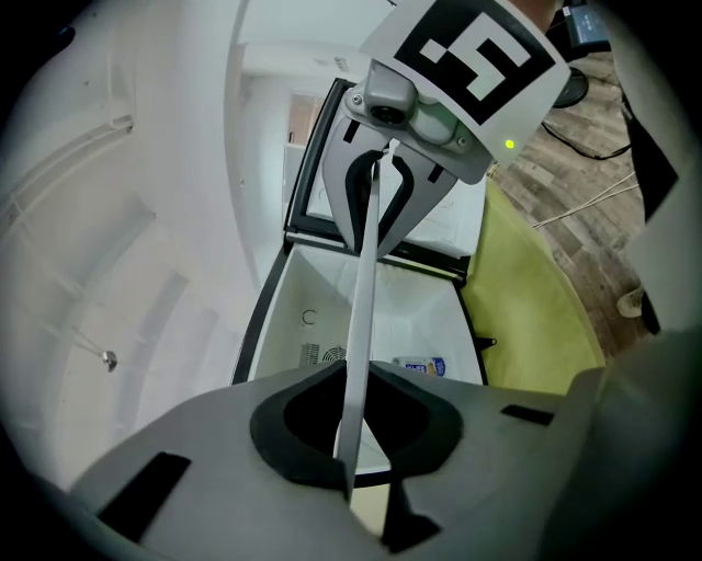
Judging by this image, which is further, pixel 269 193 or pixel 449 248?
pixel 269 193

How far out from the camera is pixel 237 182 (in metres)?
1.404

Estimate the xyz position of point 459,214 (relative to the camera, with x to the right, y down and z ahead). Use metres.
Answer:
(0.250, -0.156, 0.334)

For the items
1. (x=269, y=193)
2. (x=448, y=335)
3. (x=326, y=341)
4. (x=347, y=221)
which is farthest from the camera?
(x=269, y=193)

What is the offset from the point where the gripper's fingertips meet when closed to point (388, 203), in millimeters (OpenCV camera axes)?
(70, -219, 220)

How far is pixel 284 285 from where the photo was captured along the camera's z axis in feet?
0.960

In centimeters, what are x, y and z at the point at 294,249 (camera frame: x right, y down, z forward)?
(-11.9, -6.6, 33.0)

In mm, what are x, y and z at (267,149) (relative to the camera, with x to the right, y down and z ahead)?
(-1299, -2014, 1978)

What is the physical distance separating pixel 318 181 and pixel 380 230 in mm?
241

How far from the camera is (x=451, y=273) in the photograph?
0.410 m

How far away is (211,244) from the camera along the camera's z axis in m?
1.727

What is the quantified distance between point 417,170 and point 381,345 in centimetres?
47.1

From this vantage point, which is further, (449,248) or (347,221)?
(449,248)

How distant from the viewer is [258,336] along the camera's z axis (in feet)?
0.693

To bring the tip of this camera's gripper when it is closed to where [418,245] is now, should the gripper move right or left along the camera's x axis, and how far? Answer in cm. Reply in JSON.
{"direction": "right", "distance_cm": 14.3}

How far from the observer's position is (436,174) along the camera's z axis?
0.310 feet

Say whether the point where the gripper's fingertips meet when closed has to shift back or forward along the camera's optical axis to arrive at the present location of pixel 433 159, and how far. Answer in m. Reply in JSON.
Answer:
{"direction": "back", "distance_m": 0.024}

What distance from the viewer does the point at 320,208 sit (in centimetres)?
30.6

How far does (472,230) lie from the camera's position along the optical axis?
0.326 metres

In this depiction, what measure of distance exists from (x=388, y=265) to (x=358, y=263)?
0.073 m

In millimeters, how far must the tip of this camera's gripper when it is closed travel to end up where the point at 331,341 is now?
359

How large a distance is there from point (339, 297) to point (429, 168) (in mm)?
408

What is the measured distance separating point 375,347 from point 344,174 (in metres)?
0.460

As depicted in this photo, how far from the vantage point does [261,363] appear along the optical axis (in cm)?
20.6

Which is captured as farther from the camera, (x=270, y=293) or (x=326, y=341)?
(x=326, y=341)

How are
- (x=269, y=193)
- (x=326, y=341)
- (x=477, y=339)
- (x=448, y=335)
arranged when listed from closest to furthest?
1. (x=477, y=339)
2. (x=448, y=335)
3. (x=326, y=341)
4. (x=269, y=193)

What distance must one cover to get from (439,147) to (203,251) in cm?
269.0
